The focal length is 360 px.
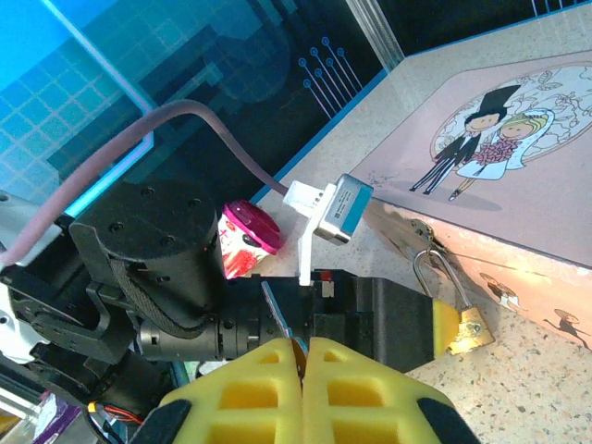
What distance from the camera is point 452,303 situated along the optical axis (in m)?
0.282

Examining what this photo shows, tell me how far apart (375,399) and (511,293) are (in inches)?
7.69

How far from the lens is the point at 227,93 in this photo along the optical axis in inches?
28.07

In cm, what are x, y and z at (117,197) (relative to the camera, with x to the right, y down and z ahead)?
(-8.9, -1.4, 17.8)

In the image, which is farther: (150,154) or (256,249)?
(150,154)

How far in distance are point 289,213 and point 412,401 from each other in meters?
0.524

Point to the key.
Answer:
(277, 315)

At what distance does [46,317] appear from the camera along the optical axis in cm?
21.6

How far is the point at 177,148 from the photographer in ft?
2.267

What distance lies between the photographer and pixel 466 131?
0.922 ft

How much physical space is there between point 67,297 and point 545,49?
589mm

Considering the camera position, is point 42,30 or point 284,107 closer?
point 42,30

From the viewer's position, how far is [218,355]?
213 mm

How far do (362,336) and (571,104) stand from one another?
0.649ft

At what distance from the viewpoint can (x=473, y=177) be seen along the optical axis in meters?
0.239

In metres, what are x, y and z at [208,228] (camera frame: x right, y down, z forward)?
(-0.041, 0.001, 0.166)

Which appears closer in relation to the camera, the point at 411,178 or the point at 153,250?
the point at 153,250

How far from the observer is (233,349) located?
21.2 centimetres
